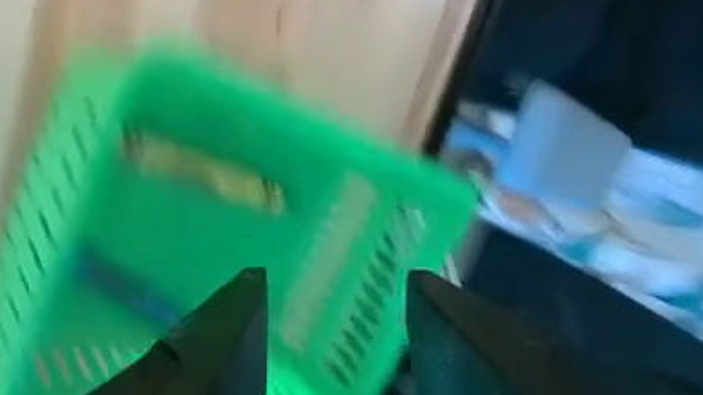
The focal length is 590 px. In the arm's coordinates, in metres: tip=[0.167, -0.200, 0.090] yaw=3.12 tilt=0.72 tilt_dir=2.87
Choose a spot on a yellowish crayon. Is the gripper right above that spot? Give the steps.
Yellowish crayon: pixel (200, 172)
Going straight down, the gripper lands at: (112, 137)
Error right in the image ≈ 0.028 m
Error up in the image ≈ -0.021 m
Image right, in the arm's axes = (cos(yaw), sin(yaw)) = (cos(3.12), sin(3.12)) = (-1.000, 0.022)
Image up, in the arm's axes = (-sin(yaw), cos(yaw)) = (-0.022, -1.000)
Move = error right · image right + error up · image up = 0.028 · (-1.000, 0.022) + (-0.021) · (-0.022, -1.000) = (-0.028, 0.022) m
Target = tip + move = (0.167, -0.200) + (-0.028, 0.022) = (0.139, -0.178) m
Distance to move = √((-0.028)² + 0.022²) = 0.036 m
Lined up (within 0.02 m)? 0.036 ≥ 0.02, so no
